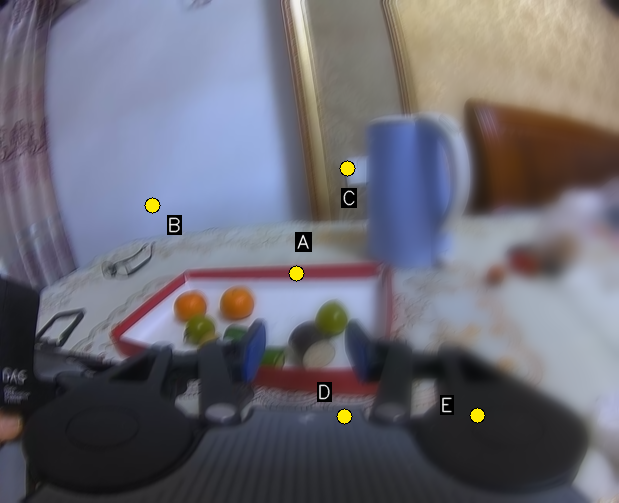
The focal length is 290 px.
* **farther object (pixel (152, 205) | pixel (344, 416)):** Pixel (152, 205).
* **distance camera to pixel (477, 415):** 0.049 m.
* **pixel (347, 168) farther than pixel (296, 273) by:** 0.518 m.
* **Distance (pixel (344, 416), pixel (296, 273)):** 0.345 m.
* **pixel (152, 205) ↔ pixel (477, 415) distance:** 1.233 m.
